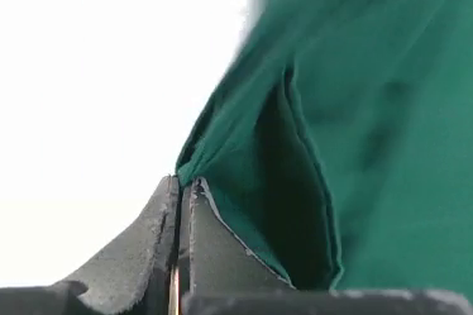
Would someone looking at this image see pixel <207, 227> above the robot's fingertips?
no
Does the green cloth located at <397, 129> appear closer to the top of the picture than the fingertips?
yes
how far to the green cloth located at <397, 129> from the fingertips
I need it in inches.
8.8
